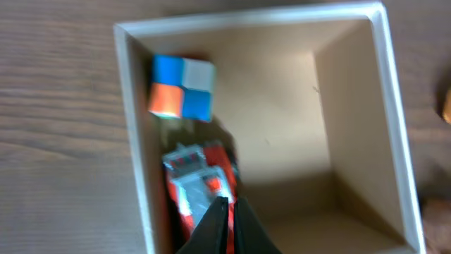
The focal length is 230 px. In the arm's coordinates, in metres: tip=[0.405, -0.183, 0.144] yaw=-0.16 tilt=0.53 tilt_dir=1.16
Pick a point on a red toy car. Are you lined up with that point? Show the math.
Red toy car: pixel (199, 185)
Going straight down, the gripper lands at: (210, 178)
Offset right in the picture ≈ -0.008 m
Offset up in the picture ≈ -0.004 m
Picture right, in the arm's axes = (cos(yaw), sin(yaw)) = (cos(-0.16), sin(-0.16)) = (0.987, -0.159)
Picture up, in the arm's axes = (-sin(yaw), cos(yaw)) = (0.159, 0.987)
Move = offset right × picture right + offset up × picture up = -0.008 × (0.987, -0.159) + (-0.004) × (0.159, 0.987) = (-0.009, -0.003) m
Goal = tip + move = (0.405, -0.183) + (-0.009, -0.003) = (0.396, -0.186) m
Length of the move = √((-0.009)² + (-0.003)²) = 0.009 m
Lined up (within 0.02 m)? 0.009 < 0.02, so yes
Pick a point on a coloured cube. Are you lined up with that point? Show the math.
Coloured cube: pixel (182, 87)
Going straight down, the gripper lands at: (210, 178)
Offset right in the picture ≈ -0.024 m
Offset up in the picture ≈ 0.072 m
Picture right, in the arm's axes = (cos(yaw), sin(yaw)) = (cos(-0.16), sin(-0.16)) = (0.987, -0.159)
Picture up, in the arm's axes = (-sin(yaw), cos(yaw)) = (0.159, 0.987)
Move = offset right × picture right + offset up × picture up = -0.024 × (0.987, -0.159) + 0.072 × (0.159, 0.987) = (-0.012, 0.075) m
Goal = tip + move = (0.405, -0.183) + (-0.012, 0.075) = (0.393, -0.108) m
Length of the move = √((-0.012)² + 0.075²) = 0.076 m
Lined up (within 0.02 m)? 0.076 ≥ 0.02, so no
